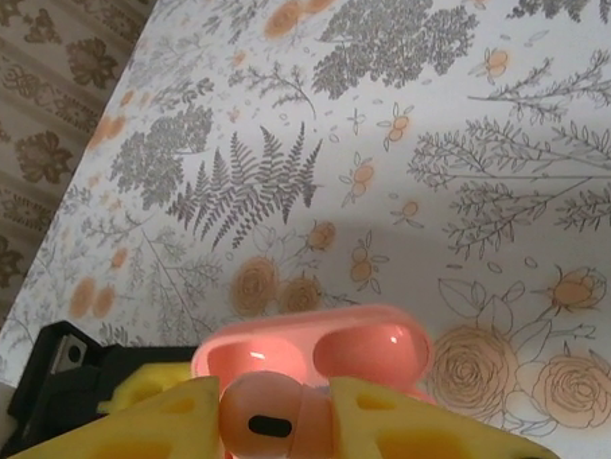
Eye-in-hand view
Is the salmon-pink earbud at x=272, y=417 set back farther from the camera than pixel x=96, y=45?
No
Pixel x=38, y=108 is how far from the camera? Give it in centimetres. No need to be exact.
62
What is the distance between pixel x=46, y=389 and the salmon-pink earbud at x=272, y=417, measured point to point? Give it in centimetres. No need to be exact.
11
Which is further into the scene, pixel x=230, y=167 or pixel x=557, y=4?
pixel x=230, y=167
